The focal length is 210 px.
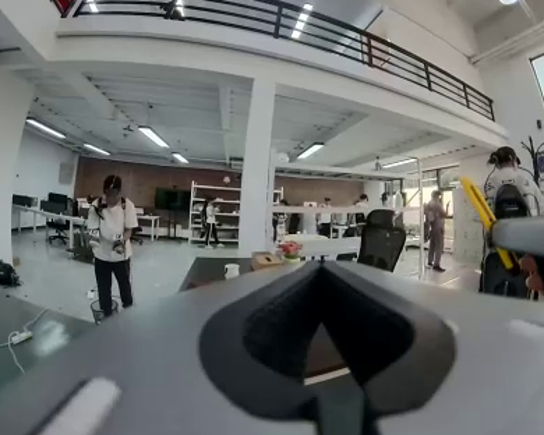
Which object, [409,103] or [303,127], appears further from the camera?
[303,127]

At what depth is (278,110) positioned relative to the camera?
2723 mm

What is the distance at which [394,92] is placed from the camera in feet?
6.139

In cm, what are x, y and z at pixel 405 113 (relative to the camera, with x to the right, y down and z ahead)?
(155.4, -117.9, 192.9)

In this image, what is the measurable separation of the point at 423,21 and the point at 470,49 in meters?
1.845

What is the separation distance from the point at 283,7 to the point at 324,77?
1150 mm

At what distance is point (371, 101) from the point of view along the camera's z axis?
6.003 feet

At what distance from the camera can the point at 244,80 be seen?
1.639m

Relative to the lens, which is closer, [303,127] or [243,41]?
[243,41]

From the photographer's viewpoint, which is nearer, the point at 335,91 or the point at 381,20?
the point at 335,91

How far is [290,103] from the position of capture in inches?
96.95

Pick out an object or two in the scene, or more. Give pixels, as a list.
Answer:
- knife (487, 220)

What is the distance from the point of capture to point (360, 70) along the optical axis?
1.678m

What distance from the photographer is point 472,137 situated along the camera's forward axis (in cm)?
226.1

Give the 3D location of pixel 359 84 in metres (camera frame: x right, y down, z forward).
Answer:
(0.889, -1.389, 1.777)

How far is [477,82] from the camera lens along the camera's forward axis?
2636 millimetres

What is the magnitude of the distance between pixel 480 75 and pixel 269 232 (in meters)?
5.955

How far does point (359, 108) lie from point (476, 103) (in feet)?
11.085
